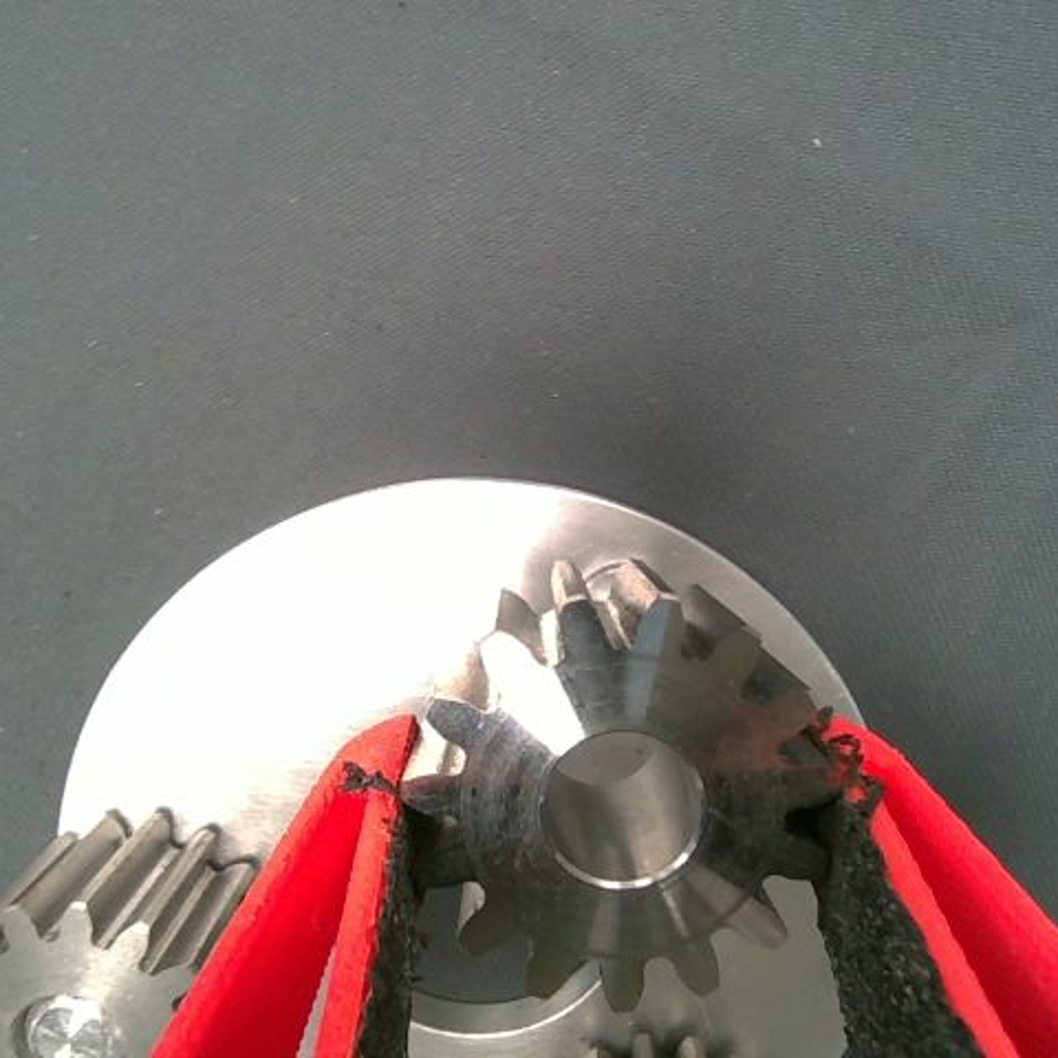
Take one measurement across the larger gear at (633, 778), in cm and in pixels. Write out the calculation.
Real size ≈ 3.6 cm
Endpoints: (526, 935), (740, 622)
Size in the image = √((740 - 526)² + (935 - 622)²) = 379 px
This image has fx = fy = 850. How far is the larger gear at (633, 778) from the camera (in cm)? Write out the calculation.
Depth = focal length · real size / size in the image = 850 · 3.6 / 379 = 8.1 cm
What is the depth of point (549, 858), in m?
0.077
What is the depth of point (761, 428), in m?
0.136
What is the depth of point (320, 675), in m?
0.131
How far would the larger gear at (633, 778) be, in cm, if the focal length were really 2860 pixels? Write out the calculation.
Depth = focal length · real size / size in the image = 2860 · 3.6 / 379 = 27.2 cm
